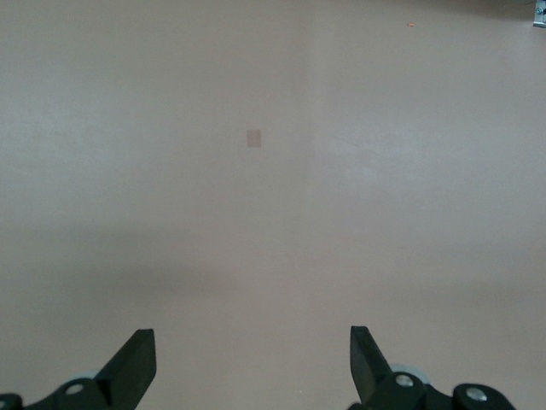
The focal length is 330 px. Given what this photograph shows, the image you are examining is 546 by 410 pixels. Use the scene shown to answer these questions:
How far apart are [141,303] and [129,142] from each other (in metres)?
0.28

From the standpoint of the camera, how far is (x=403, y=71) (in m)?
0.58

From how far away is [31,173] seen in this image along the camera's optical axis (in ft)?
1.83

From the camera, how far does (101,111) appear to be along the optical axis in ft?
1.83

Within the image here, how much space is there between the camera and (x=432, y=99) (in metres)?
0.59

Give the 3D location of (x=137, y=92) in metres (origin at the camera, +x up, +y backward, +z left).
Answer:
(0.197, -0.558, 0.234)

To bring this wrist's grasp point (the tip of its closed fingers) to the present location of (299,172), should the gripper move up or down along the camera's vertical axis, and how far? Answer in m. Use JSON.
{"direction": "up", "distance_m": 0.127}

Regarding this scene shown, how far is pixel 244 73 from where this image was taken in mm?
567

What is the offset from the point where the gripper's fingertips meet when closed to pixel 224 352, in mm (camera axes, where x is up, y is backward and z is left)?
(-201, -440, 83)

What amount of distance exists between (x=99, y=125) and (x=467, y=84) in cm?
65.5

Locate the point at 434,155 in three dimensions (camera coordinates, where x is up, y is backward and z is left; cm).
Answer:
(9.6, -60.0, -29.0)

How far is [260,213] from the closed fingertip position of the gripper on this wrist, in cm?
42.7

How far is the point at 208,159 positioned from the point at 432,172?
15.98 inches

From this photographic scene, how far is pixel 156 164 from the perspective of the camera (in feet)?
1.87

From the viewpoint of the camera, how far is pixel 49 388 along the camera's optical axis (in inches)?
23.14

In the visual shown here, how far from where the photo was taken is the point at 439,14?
1.912 ft

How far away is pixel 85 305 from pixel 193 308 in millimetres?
189

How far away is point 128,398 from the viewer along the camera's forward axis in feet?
0.41

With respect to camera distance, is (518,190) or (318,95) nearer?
(318,95)

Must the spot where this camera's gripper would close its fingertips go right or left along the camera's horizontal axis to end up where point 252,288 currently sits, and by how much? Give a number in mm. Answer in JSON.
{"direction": "left", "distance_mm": 32}

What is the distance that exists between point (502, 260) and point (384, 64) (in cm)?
43.0

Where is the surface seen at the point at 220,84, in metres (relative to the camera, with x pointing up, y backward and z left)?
(0.213, -0.566, 0.095)

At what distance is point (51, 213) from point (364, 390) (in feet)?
2.00

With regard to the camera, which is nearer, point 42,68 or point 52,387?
point 42,68
